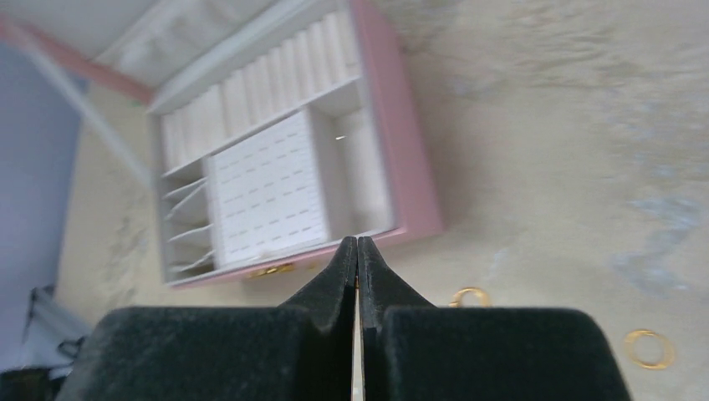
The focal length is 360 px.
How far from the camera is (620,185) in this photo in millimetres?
220

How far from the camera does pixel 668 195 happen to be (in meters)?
0.209

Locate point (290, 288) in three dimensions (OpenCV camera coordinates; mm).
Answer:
(-67, 78, 345)

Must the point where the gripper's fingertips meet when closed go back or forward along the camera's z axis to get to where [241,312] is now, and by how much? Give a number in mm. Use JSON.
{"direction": "back", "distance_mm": 116}

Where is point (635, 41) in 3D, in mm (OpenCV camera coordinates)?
(169, -102, 221)

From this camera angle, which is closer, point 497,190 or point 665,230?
point 665,230

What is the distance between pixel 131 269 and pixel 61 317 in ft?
0.677

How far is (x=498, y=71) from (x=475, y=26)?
0.137 feet

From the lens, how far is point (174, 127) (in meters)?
0.338

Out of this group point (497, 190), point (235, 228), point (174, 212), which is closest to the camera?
point (497, 190)

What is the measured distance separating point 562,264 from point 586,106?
10.3 centimetres

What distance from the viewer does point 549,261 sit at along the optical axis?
23.7 cm

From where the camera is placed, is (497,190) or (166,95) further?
(166,95)

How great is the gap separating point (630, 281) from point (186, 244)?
1.084ft

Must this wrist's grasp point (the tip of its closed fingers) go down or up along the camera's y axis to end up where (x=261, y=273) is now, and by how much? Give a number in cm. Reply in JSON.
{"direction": "down", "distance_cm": 3.8}

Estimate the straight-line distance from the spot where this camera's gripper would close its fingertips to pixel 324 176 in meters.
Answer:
0.107

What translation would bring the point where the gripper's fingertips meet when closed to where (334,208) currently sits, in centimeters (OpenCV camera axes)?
(-1.7, -1.4, 9.6)

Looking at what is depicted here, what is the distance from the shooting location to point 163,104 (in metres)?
0.332

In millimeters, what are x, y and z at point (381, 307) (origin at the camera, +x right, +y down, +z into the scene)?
(4, 21, 76)

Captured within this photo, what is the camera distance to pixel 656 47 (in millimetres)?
216

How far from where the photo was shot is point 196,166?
1.028 ft

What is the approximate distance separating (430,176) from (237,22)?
0.189m

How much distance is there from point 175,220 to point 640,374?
358mm

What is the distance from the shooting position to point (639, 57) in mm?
220

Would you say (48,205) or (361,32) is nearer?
(361,32)

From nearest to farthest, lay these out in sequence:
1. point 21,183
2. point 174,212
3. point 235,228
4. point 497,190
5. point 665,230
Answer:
point 665,230, point 497,190, point 235,228, point 174,212, point 21,183

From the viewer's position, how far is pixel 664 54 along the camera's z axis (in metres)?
0.214
